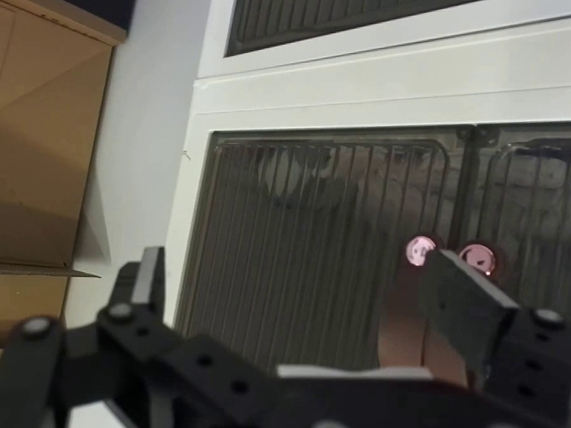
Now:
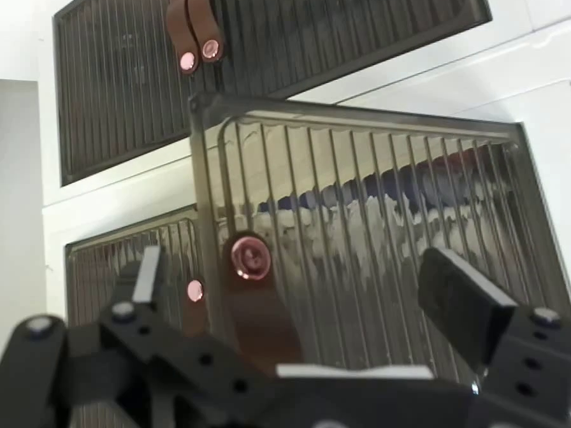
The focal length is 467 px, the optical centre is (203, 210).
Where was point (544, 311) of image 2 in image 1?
on the gripper
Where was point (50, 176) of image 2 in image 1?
[213, 41]
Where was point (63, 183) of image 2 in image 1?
[229, 51]
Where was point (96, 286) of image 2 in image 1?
[239, 194]
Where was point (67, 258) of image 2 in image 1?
[212, 149]
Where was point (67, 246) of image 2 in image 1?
[214, 134]
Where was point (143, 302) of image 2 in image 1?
on the gripper
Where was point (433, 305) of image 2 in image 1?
on the gripper
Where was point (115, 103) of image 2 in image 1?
out of view
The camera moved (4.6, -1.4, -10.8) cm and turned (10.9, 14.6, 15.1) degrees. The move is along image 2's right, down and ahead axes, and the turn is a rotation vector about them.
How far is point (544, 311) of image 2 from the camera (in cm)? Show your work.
Match in image 1: it moves with the camera, so can't triangulate
Depth: about 11.8 cm
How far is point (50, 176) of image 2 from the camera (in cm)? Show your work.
Match in image 1: (213, 41)
Lens distortion: small
Without the rotation = (213, 41) rotated by (-10.9, -14.6, -15.1) degrees = (62, 150)
Shift in y = 150 - 176 = -26 px
Pixels from centre = 150 - 210 = -60 px
Depth = (focal length * move down - pixels from centre * move ahead) / shift = (467 * (-1.4) - (-60) * (-10.8)) / (-26) = (-653.8 - 648) / (-26) = -1301.8 / (-26) = 50.1 cm
